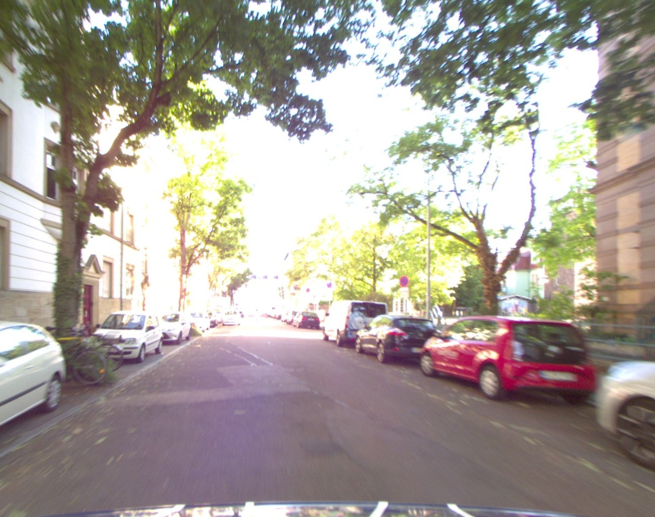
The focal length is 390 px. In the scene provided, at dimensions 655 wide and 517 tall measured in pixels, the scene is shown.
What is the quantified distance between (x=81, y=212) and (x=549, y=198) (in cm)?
2989

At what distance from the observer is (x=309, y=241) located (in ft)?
123

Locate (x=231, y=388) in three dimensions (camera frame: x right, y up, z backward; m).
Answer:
(-2.03, -2.66, -7.64)

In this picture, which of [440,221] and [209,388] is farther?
[440,221]

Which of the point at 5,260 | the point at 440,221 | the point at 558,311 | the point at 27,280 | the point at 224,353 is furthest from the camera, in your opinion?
the point at 440,221

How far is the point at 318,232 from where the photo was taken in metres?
40.9

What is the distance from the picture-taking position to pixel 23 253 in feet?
33.4

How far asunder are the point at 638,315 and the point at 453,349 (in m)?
9.76

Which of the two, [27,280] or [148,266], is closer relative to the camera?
[27,280]

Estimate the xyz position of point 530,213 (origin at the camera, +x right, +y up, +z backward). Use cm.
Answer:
(769, 162, -1793)

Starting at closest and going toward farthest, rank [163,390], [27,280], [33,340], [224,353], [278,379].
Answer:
[33,340] → [163,390] → [278,379] → [27,280] → [224,353]

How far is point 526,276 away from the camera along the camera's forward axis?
2531 inches

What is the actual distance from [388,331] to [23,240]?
36.6 feet

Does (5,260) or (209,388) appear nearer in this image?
(209,388)

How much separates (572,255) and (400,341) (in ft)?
85.3

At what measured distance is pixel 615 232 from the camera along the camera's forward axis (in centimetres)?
1873

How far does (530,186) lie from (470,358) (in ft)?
39.0

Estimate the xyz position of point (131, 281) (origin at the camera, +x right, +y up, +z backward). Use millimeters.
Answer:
(-11441, -1228, -21042)

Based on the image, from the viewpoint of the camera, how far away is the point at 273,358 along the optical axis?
1234 cm

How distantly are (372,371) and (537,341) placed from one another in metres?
3.93

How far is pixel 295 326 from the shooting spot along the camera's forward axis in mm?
33915

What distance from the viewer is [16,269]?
9.90 metres

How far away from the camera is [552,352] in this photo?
707cm
